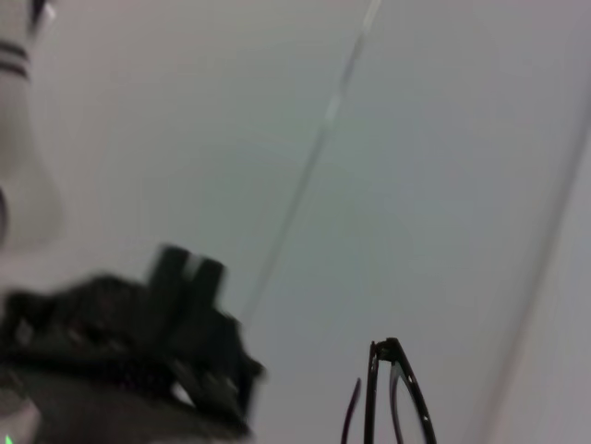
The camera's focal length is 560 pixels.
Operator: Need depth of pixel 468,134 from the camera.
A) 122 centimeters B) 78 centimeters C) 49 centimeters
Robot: B) 78 centimeters
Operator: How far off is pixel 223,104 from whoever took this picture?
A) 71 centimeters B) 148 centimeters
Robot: A) 71 centimeters
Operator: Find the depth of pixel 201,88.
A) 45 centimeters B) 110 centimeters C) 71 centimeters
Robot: C) 71 centimeters
